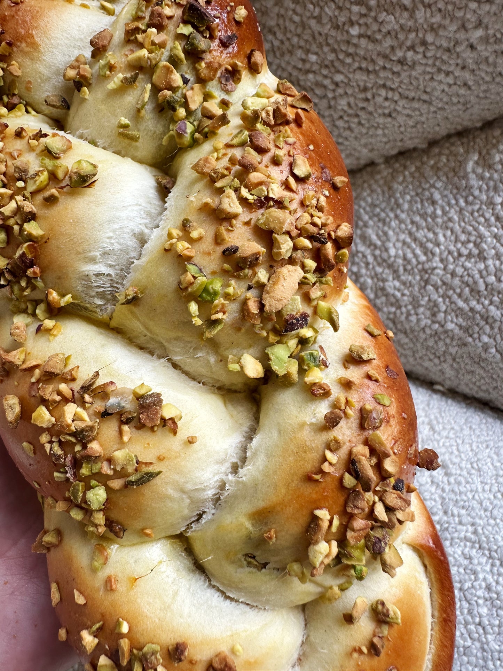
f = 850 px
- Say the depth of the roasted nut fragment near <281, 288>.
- 18.3 cm
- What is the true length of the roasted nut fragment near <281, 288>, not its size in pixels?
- 1.2 cm
